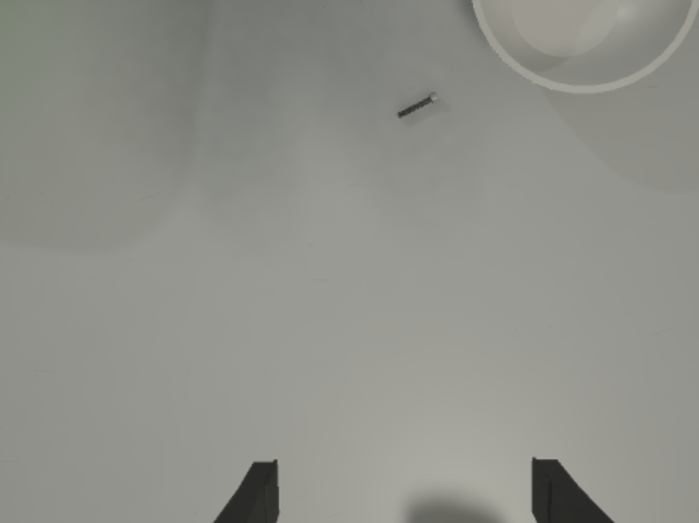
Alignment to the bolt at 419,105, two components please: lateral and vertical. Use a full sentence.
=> The alignment correction needed for the bolt at 419,105 in the gripper's frame is 1.1 centimeters to the right and 11.5 centimeters up.
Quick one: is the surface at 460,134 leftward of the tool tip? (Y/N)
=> N
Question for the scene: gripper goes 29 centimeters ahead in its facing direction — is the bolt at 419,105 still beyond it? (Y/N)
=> N
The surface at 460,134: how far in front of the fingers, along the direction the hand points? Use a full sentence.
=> For the fingertips to be even with the surface at 460,134, the arm must advance 13.6 centimeters.
